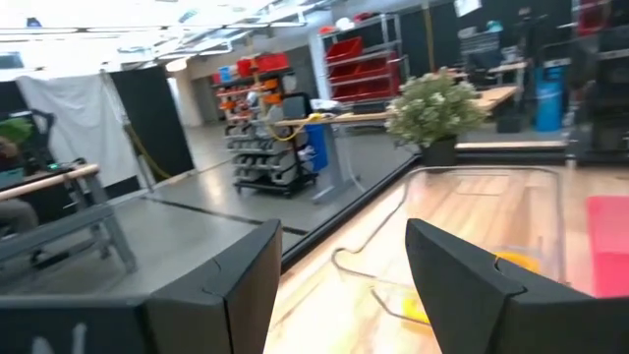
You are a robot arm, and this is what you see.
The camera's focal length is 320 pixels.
<question>Camera distance of pixel (371, 135)? No need to be exact. Say it as you would aloud.</question>
<answer>Five hundred seven centimetres.</answer>
<question>Compute the depth of pixel (263, 165) in camera coordinates. No need to be exact. Say it as you would aloud.</question>
<answer>Three hundred fifty-one centimetres.</answer>
<question>Quick one: depth of pixel (363, 274)? No need to be exact. Say it as you would aloud.</question>
<answer>Forty-three centimetres.</answer>
<question>Distance between pixel (237, 265) and pixel (142, 45) please
No need to be exact. Say it as you would aloud.</question>
<answer>Five hundred seventy centimetres.</answer>
<question>distance camera pixel (237, 265)
No need to be exact. Say it as you would aloud.</question>
<answer>Seven centimetres.</answer>
<question>Note to self: check how much farther pixel (142, 45) is from the camera than pixel (97, 250). No need to be exact. Say it as you would aloud.</question>
<answer>One hundred eighty-four centimetres.</answer>
